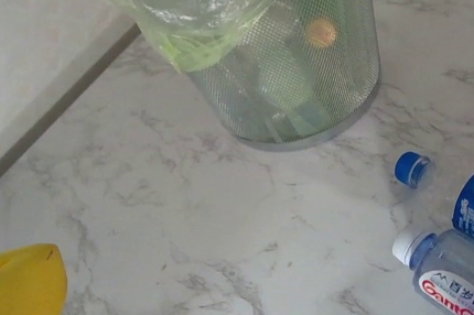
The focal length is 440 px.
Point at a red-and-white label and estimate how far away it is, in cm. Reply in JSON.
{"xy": [444, 286], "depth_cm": 29.4}
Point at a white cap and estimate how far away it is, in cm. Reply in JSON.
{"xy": [410, 237], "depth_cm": 33.3}
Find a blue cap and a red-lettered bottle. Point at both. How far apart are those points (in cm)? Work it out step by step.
Blue cap: pixel (410, 164), depth ≈ 38.8 cm
Red-lettered bottle: pixel (444, 261), depth ≈ 30.4 cm
Gap across the image ≈ 5.7 cm
Depth gap = 38.8 - 30.4 = 8.4 cm
Total distance = √(gap across the image² + depth gap²) = √(5.7² + 8.4²) = 10.2 cm
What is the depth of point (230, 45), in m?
0.364
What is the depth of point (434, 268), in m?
0.303
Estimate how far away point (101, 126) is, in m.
0.648
